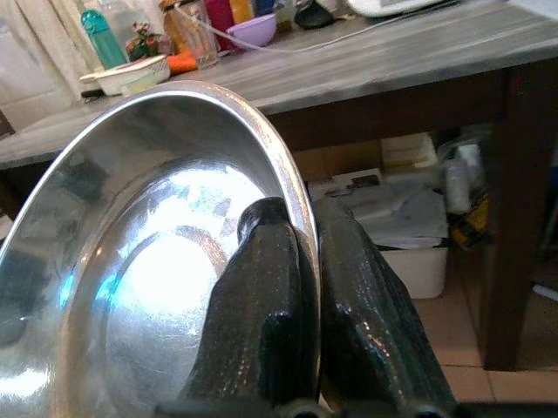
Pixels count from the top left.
How far away from the viewer does the spot at <55, 297> sit? Use a full sentence. Answer: The spot at <55, 297> lies at roughly 16.7 cm from the camera.
How far back from the lens is the spot at <293, 61>? Use a full sentence. Answer: Relative to the camera, the spot at <293, 61> sits at a depth of 66.0 cm.
Quick one: the spot at <499, 77> or the spot at <137, 111>, which is farther out from the camera? Use a full sentence. Answer: Of the spot at <137, 111> and the spot at <499, 77>, the more distant from the viewpoint is the spot at <499, 77>.
Which sits further from the lens, the spot at <387, 87> or the spot at <180, 205>? Use a full sentence. Answer: Of the spot at <180, 205> and the spot at <387, 87>, the one sitting further away is the spot at <387, 87>.
Tell me how far it is between the spot at <137, 111> and the spot at <499, 77>. Use a full sentence. Answer: Going straight from the spot at <137, 111> to the spot at <499, 77> covers 42.4 cm.
Please verify whether the lens is less than 30 cm from the spot at <168, 173>. (yes/no) Answer: yes
how far between the spot at <180, 205> and the spot at <387, 87>
Use a full sentence. Answer: The 3D distance between the spot at <180, 205> and the spot at <387, 87> comes to 35.8 cm.
